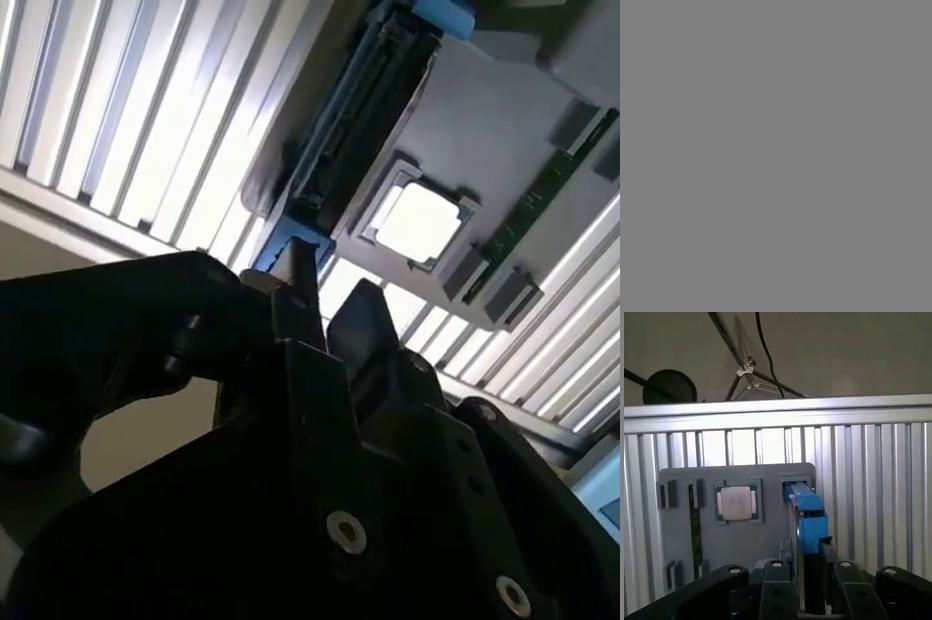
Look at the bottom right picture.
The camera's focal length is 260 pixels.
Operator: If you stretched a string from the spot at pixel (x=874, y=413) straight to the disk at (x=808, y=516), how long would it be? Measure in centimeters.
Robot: around 22.1 centimeters
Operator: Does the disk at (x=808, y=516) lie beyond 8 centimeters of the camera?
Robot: yes
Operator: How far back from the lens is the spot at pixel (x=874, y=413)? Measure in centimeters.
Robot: around 33.9 centimeters
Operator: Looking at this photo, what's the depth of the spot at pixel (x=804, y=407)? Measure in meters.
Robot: around 0.337 meters
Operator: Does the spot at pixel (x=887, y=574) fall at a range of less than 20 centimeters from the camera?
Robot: yes
